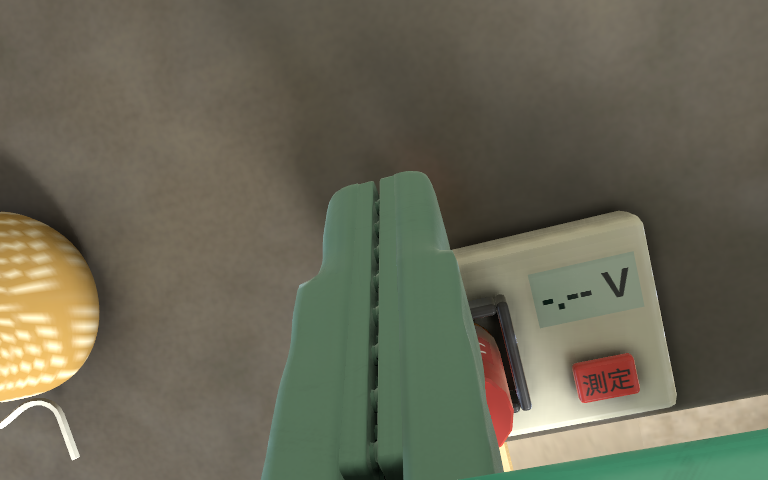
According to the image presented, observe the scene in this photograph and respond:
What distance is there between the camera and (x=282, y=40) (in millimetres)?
269

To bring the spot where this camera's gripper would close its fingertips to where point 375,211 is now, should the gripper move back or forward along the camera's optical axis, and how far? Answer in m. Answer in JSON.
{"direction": "back", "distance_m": 0.029}

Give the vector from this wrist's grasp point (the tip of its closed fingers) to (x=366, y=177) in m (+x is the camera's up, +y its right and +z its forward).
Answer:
(0.015, -0.010, 0.130)

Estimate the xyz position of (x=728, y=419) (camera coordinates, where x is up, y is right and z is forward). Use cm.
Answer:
(-31.5, 60.5, 100.4)

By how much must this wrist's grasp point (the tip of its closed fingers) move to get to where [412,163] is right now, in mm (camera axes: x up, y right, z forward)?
(21, 12, 126)

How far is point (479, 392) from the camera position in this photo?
0.07 meters

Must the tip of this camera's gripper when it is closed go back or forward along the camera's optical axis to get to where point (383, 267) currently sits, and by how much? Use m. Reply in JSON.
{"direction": "back", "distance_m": 0.049}

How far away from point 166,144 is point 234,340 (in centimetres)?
10.5

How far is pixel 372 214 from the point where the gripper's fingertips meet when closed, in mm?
35

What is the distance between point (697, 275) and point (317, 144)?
0.19 meters

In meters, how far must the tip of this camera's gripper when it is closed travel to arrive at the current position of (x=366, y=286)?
0.06

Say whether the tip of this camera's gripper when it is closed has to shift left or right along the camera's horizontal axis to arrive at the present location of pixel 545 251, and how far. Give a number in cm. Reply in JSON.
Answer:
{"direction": "right", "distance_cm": 6.9}

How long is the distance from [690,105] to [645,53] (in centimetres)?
3.1

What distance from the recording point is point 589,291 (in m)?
0.25

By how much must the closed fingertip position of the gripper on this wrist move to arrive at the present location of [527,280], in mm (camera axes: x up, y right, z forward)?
(-33, 62, 105)

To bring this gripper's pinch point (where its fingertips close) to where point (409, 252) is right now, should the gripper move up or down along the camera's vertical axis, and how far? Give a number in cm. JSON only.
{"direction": "down", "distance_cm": 1.7}

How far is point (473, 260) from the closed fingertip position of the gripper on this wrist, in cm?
11.6

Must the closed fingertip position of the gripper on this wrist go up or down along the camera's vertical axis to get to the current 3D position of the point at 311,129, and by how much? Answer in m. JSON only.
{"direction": "up", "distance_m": 0.038}

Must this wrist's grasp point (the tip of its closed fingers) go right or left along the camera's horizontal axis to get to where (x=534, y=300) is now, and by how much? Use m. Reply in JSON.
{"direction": "right", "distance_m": 0.065}

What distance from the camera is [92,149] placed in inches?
11.35
